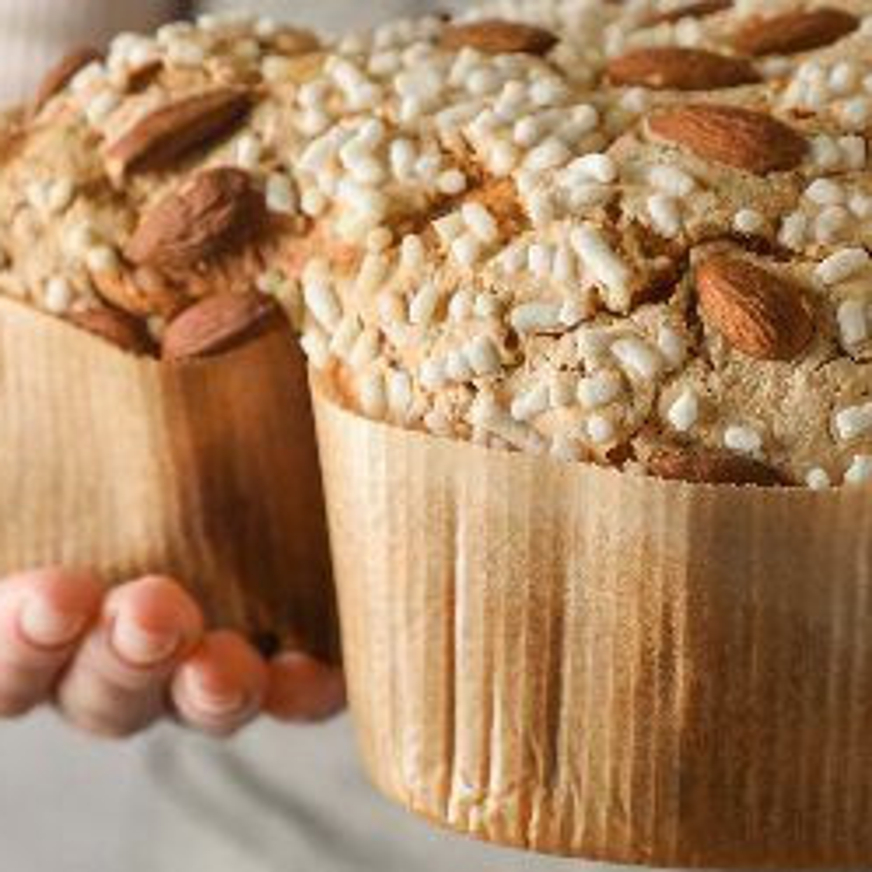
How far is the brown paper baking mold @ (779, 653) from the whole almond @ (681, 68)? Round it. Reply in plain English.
Just about 3 inches.
